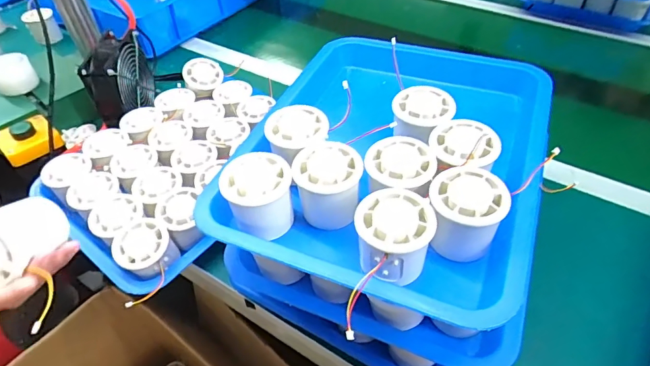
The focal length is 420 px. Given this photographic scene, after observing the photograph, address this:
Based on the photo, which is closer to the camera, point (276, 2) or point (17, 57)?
point (17, 57)

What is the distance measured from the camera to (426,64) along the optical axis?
0.560 m

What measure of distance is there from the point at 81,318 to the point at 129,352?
0.577ft

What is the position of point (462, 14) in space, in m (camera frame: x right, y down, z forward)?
(0.366, -0.450, 1.124)

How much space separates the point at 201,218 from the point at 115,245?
157mm

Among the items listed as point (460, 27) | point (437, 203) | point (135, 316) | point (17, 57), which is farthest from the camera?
point (460, 27)

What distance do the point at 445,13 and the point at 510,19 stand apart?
0.832 feet

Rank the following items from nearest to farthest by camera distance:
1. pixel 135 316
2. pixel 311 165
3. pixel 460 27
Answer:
pixel 311 165 → pixel 135 316 → pixel 460 27

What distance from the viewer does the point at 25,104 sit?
2.088 feet

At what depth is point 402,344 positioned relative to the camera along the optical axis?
0.348 meters

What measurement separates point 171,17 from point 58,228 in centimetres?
56.6

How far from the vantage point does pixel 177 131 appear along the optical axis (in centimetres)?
56.7

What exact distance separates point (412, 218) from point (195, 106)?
16.39 inches

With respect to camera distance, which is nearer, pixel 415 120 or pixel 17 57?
pixel 415 120

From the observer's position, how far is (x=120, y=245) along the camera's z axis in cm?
44.5

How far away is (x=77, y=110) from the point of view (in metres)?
0.656

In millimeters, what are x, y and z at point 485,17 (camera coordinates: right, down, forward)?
(397, -410, 1042)

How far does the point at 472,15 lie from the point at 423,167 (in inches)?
35.69

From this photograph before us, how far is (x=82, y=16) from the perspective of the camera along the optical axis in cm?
65.4

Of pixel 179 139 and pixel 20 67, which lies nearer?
pixel 179 139

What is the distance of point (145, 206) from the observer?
48.2 cm

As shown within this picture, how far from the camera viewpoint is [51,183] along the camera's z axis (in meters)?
0.516

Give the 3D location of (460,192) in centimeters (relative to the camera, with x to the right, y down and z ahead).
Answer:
(10.1, 0.7, 31.4)
